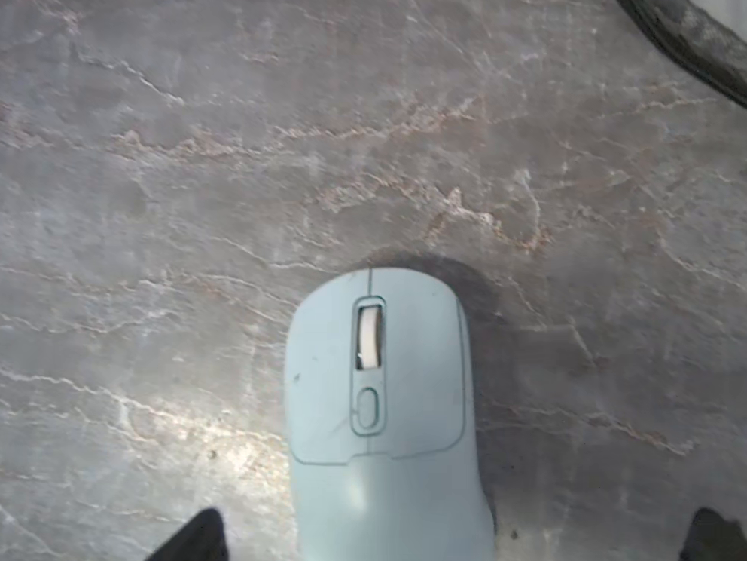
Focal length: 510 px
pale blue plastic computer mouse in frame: Yes
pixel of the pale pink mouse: Not in this picture
